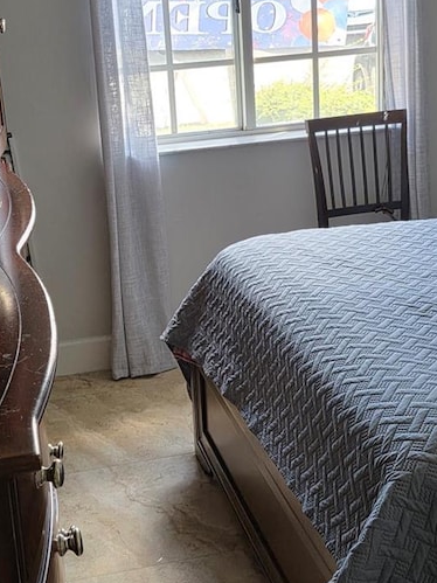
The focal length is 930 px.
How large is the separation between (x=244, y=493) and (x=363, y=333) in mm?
743

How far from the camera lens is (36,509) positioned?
121 centimetres

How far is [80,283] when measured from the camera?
142 inches

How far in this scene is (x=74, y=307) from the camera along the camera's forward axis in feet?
11.9

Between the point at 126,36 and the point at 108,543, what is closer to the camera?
the point at 108,543

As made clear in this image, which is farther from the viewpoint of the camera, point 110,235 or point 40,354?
point 110,235

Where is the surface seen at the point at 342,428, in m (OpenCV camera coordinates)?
(0.23, 0.25, 1.76)

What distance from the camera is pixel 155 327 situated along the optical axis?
3636 millimetres

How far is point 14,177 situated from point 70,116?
47.4 inches

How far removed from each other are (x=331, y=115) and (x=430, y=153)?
0.44 metres

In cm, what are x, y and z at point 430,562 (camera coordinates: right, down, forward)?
(33, 42, 149)

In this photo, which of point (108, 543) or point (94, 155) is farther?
point (94, 155)

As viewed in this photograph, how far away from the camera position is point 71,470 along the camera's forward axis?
298 centimetres

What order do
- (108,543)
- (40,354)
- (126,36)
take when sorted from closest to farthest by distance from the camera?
(40,354) → (108,543) → (126,36)

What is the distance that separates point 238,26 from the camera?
3.58 m

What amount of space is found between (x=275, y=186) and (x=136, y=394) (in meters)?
0.99

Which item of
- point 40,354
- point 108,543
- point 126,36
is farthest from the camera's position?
point 126,36

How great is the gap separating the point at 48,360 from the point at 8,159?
6.16ft

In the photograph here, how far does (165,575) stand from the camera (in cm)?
247

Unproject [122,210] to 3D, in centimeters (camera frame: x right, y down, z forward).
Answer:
(-36, -30, 347)

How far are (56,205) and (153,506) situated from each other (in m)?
1.29

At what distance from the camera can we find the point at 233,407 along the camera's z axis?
8.18 feet

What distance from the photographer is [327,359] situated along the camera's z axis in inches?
75.9
